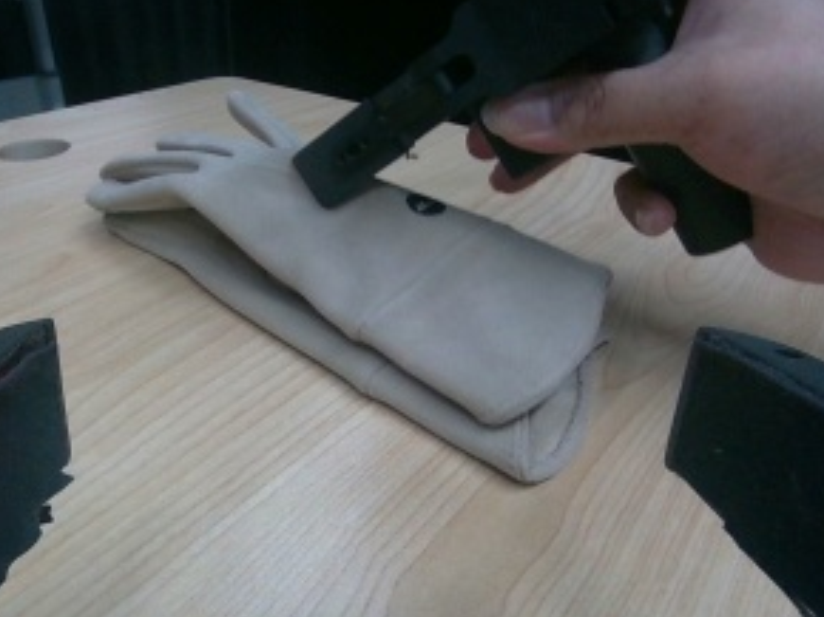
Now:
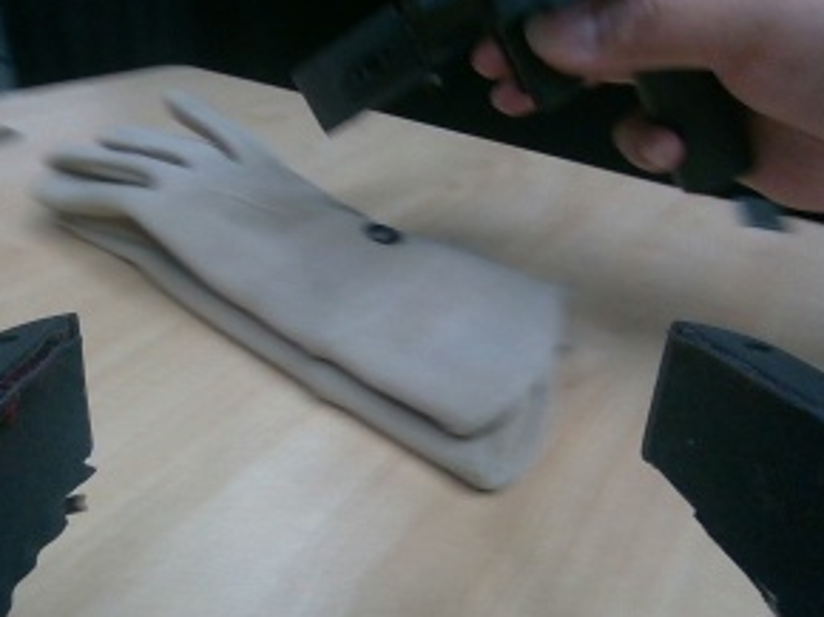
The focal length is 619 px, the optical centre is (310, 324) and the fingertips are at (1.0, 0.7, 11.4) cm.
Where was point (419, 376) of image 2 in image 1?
[451, 359]
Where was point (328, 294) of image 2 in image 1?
[366, 272]
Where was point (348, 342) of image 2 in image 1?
[384, 324]
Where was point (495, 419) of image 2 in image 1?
[528, 408]
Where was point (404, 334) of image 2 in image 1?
[439, 315]
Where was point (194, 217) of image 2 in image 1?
[244, 198]
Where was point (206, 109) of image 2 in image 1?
[255, 107]
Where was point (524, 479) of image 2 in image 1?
[565, 475]
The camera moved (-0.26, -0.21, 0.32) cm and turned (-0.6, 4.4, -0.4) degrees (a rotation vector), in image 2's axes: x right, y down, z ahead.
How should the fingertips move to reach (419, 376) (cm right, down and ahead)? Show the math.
Same point in image 1: (451, 359)
Lens distortion: too large to triangulate
Estimated depth ≈ 19.6 cm
Right of the camera = (x − centre x) × depth / focal length = (419 − 310) × 19.6 / 619 = 3.5 cm
Down from the camera = (y − centre y) × depth / focal length = (376 − 324) × 19.6 / 619 = 1.6 cm
Offset = (right, down, depth) − fingertips = (3.5, 1.6, 19.6) − (1.0, 0.7, 11.4) = (2.5, 0.9, 8.2) cm
If I closed now, would that point be between the fingertips? no
